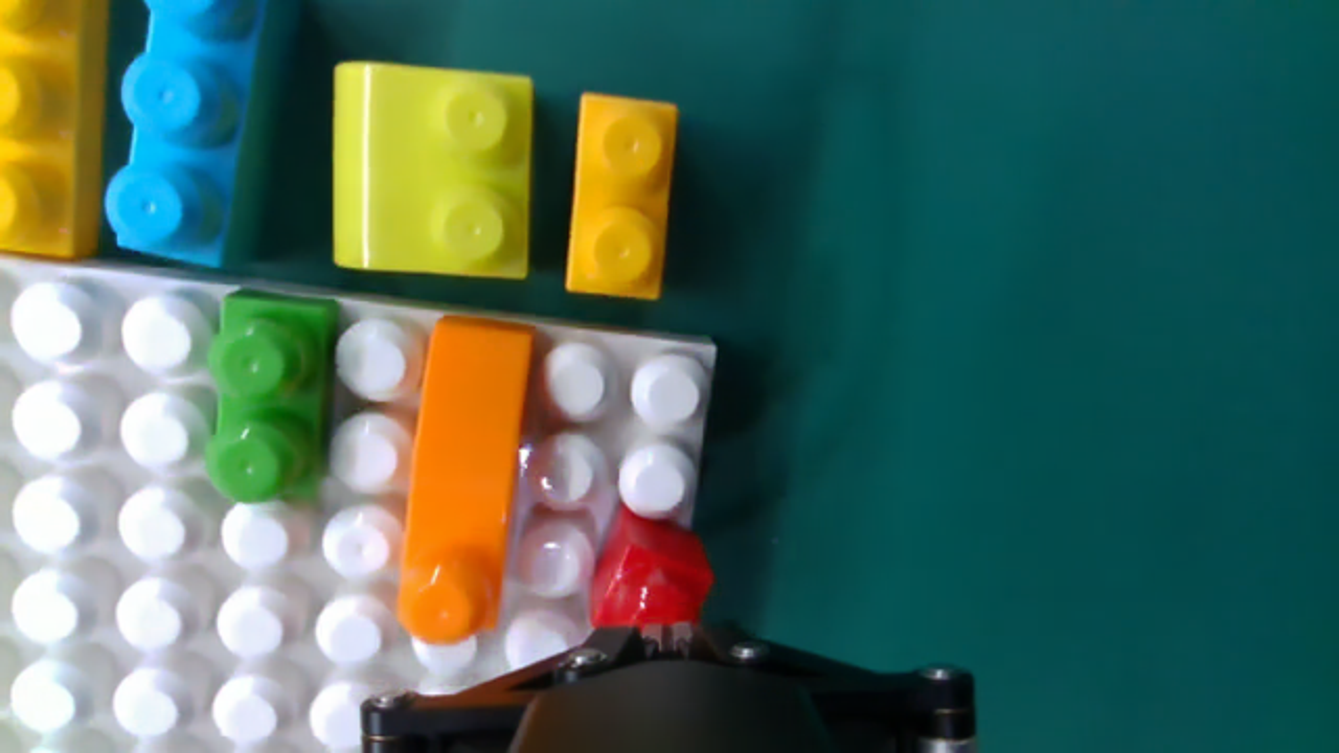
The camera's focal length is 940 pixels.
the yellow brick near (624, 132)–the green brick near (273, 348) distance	12.4 centimeters
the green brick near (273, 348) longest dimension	6.4 centimeters
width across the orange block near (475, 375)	3.2 centimeters
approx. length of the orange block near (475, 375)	10.0 centimeters
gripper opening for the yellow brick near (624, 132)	3.0 centimeters
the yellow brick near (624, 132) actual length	6.0 centimeters
